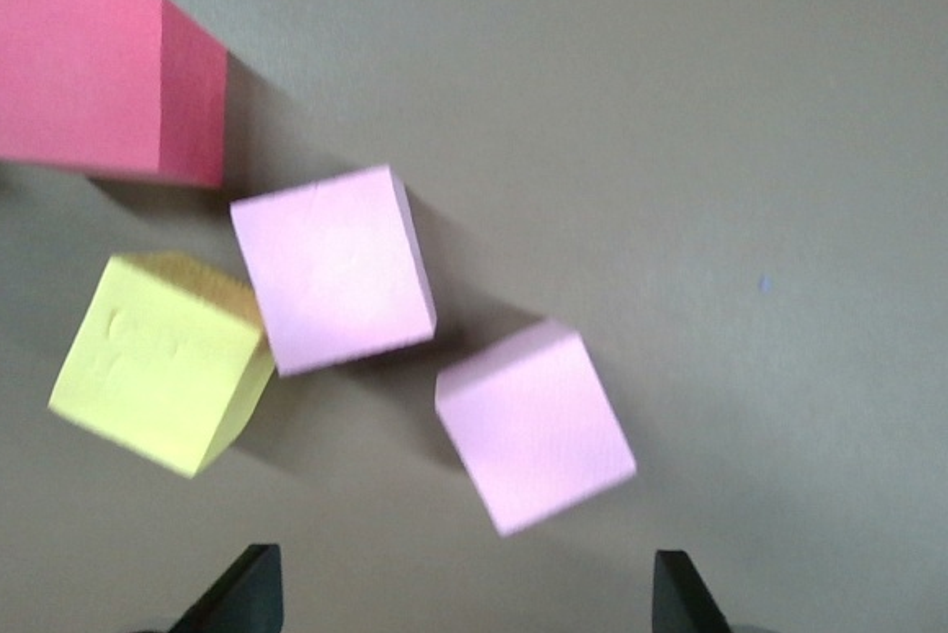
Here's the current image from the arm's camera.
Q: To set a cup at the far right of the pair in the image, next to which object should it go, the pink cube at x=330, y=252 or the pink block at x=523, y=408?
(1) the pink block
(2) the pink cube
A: 1
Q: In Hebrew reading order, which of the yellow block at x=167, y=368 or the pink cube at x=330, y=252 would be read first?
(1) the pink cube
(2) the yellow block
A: 1
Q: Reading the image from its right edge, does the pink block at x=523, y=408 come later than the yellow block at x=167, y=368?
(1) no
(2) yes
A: 1
